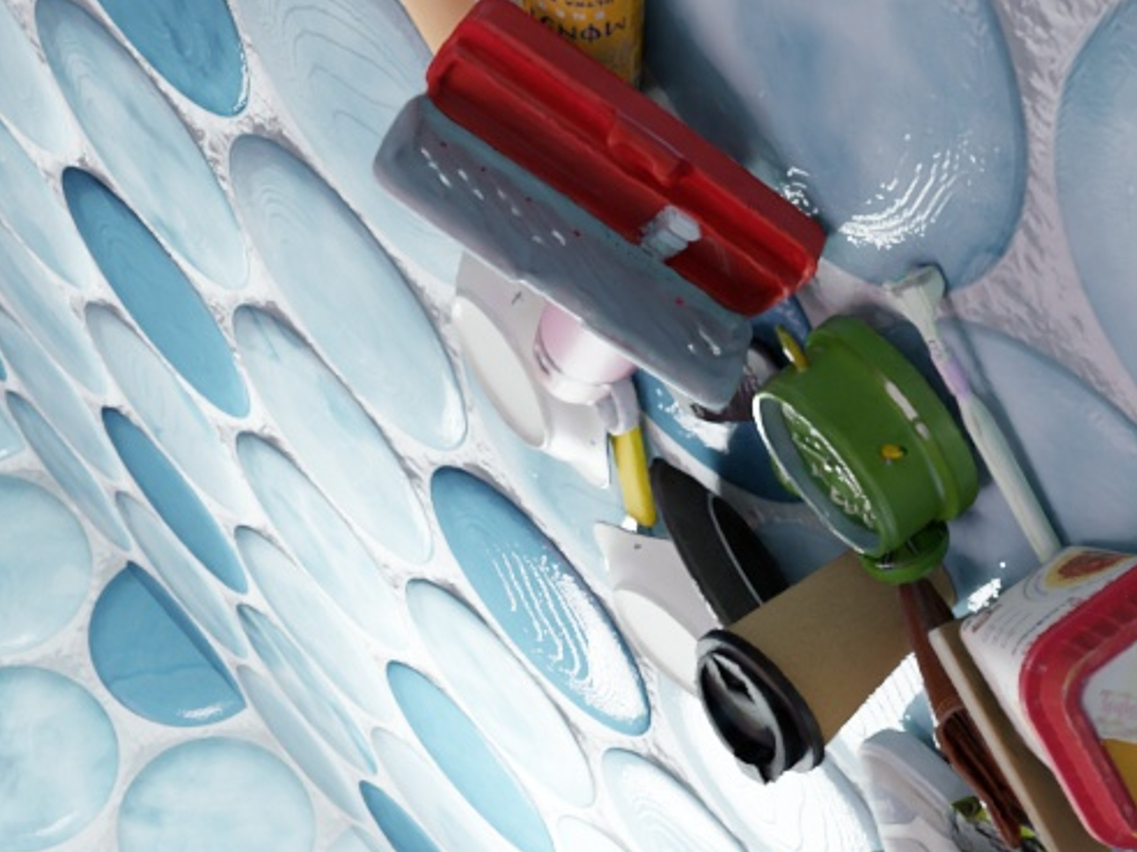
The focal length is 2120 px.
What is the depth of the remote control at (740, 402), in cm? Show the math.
Edges: (700, 420), (784, 350)
Physical size across the line of sight ~ 6.0 cm
Size in pixels = sqrt((784 - 700)**2 + (420 - 350)**2) = 109 px
Distance = focal length * physical size / size in pixels = 2120 * 6.0 / 109 = 116.7 cm
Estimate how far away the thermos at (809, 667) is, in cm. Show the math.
Edges: (705, 710), (916, 585)
Physical size across the line of sight ~ 13.2 cm
Size in pixels = sqrt((916 - 705)**2 + (710 - 585)**2) = 245 px
Distance = focal length * physical size / size in pixels = 2120 * 13.2 / 245 = 114.2 cm
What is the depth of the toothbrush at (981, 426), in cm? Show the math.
Edges: (908, 271), (1053, 560)
Physical size across the line of sight ~ 15.3 cm
Size in pixels = sqrt((1053 - 908)**2 + (560 - 271)**2) = 323 px
Distance = focal length * physical size / size in pixels = 2120 * 15.3 / 323 = 100.4 cm
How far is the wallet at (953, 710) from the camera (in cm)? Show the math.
Edges: (906, 582), (1006, 842)
Physical size across the line of sight ~ 14.6 cm
Size in pixels = sqrt((1006 - 906)**2 + (842 - 582)**2) = 279 px
Distance = focal length * physical size / size in pixels = 2120 * 14.6 / 279 = 110.9 cm
